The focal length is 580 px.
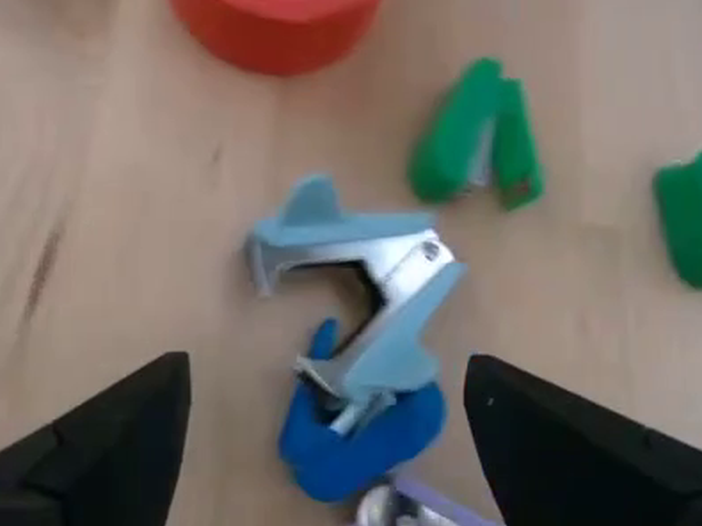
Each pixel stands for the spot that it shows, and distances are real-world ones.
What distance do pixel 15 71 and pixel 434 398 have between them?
0.445 feet

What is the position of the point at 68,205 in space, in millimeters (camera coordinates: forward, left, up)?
(138, 71, 15)

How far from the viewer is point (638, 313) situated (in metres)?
0.176

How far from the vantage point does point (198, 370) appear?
0.137 metres

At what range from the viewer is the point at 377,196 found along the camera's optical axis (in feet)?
0.532

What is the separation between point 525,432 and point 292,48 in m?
0.111

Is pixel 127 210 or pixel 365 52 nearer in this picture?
pixel 127 210

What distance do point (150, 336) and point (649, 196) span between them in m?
0.153

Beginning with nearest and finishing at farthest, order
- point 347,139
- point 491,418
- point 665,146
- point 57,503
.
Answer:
point 57,503
point 491,418
point 347,139
point 665,146

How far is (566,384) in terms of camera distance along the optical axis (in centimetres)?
16.4

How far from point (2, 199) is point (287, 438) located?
91 millimetres

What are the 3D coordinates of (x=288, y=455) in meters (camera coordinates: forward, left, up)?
(0.133, 0.015, -0.045)

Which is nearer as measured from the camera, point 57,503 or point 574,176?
point 57,503

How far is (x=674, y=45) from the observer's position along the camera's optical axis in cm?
20.4

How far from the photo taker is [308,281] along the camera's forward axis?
0.151 meters

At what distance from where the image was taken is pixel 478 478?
0.151 metres

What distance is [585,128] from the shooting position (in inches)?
7.35
